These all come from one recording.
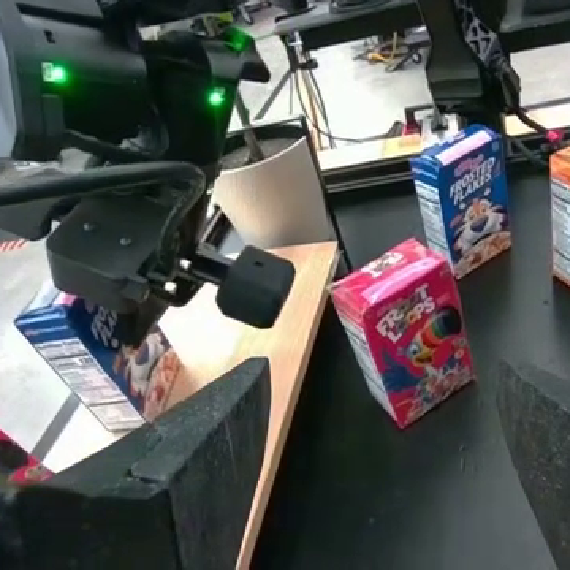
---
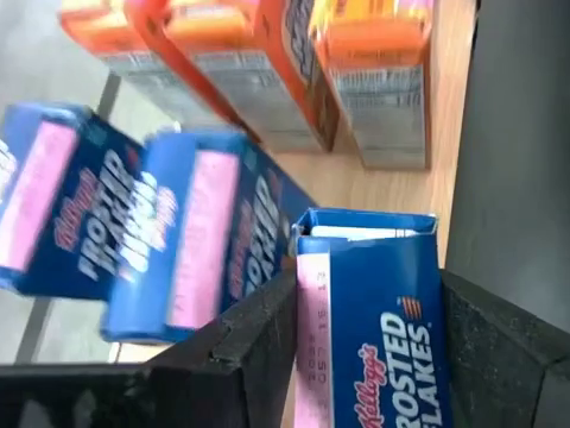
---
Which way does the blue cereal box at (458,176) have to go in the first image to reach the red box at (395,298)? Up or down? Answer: down
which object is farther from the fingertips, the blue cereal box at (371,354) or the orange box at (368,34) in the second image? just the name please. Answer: orange box
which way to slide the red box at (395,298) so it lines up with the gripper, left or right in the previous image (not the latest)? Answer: left
